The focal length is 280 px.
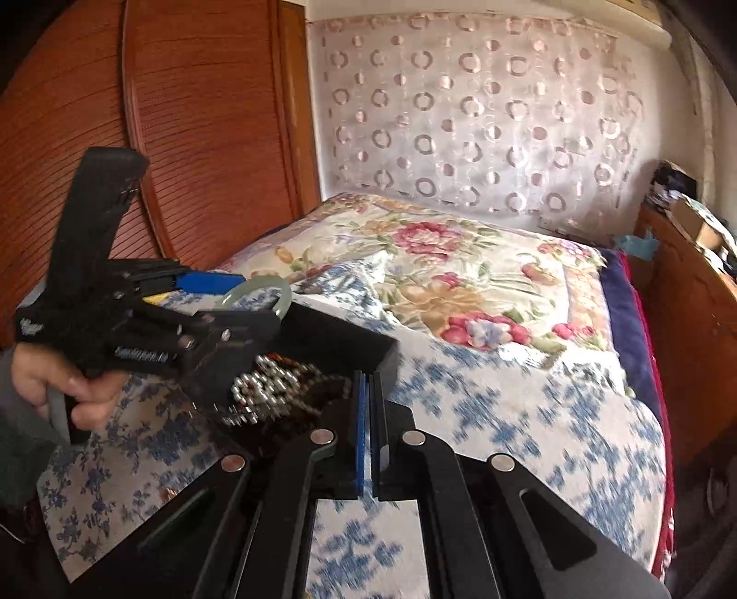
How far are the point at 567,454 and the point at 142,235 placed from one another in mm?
1107

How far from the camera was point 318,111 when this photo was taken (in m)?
1.818

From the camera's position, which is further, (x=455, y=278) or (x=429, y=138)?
(x=429, y=138)

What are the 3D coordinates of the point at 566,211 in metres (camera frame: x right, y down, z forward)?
(1.334, -0.665, 1.468)

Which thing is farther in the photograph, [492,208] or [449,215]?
[492,208]

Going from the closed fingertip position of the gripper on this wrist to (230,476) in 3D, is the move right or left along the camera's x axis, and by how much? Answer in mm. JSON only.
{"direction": "left", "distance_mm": 38}

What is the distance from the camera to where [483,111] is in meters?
1.363

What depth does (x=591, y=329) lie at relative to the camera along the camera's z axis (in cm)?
63.2

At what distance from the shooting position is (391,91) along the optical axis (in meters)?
1.526

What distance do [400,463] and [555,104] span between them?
6.604 feet

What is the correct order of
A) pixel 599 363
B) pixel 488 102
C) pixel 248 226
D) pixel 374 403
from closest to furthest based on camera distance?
pixel 374 403, pixel 599 363, pixel 248 226, pixel 488 102

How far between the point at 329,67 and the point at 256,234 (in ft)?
5.122

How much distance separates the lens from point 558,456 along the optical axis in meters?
0.166

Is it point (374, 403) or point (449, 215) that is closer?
point (374, 403)

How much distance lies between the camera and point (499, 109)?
1.308 meters

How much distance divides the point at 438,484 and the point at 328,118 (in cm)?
237.6

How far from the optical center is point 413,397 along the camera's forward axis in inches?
9.05

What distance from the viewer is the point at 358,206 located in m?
1.288

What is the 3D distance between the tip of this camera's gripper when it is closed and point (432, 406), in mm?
115

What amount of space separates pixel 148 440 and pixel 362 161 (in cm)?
218.9

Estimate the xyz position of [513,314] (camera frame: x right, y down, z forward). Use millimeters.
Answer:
(398, 10, 700)

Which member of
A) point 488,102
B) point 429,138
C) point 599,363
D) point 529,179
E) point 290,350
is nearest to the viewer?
point 290,350

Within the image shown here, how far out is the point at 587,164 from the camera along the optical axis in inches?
47.48

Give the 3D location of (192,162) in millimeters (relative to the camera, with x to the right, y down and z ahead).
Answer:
(-611, -520, 756)

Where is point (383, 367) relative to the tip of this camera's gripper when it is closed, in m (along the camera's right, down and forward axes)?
(0.010, 0.001, 0.058)

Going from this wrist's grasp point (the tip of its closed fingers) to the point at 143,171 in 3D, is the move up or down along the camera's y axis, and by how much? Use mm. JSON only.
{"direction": "up", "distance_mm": 133}
